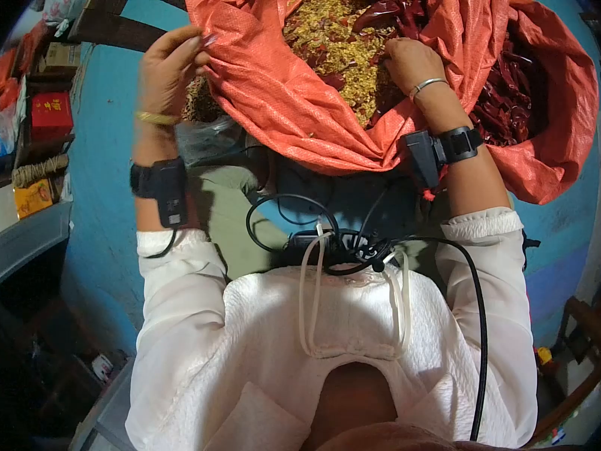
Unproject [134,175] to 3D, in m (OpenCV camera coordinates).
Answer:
(-0.186, -0.054, 0.205)

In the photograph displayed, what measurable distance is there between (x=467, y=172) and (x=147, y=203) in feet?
1.164

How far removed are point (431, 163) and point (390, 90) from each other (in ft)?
0.468

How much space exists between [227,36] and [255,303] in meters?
0.304

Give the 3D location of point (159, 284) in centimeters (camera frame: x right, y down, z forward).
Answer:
(-16.5, 7.0, 22.7)

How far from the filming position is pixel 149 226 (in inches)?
8.80

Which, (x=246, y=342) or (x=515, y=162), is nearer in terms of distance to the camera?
(x=246, y=342)

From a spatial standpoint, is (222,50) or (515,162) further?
(515,162)

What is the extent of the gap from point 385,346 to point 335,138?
0.239m

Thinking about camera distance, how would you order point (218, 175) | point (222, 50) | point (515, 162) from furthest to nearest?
point (218, 175), point (515, 162), point (222, 50)

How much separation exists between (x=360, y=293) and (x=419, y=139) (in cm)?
18.3

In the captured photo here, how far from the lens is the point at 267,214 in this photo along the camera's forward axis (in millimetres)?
715

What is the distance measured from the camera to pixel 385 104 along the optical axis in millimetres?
298

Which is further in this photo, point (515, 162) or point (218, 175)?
point (218, 175)

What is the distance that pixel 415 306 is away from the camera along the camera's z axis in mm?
212

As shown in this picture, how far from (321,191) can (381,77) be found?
0.434 metres

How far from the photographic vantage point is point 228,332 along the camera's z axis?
0.577 ft

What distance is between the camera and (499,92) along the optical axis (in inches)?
9.39

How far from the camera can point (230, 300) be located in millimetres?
214

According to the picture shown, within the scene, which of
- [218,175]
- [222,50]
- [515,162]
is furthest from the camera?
[218,175]

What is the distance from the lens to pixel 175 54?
151 millimetres

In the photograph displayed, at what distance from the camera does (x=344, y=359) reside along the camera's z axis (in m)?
0.156

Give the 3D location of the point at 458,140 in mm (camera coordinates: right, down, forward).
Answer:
(174, -93, 199)
